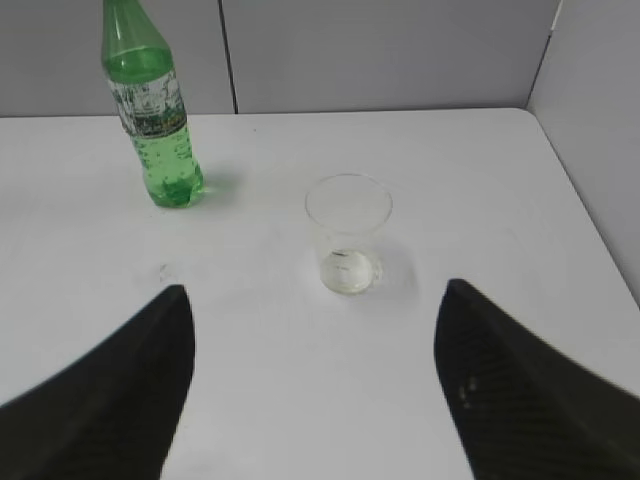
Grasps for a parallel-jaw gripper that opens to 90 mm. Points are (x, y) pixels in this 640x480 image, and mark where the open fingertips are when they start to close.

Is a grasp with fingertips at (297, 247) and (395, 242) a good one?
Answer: Yes

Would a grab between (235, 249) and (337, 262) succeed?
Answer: No

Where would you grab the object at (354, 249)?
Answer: [[294, 240], [397, 251]]

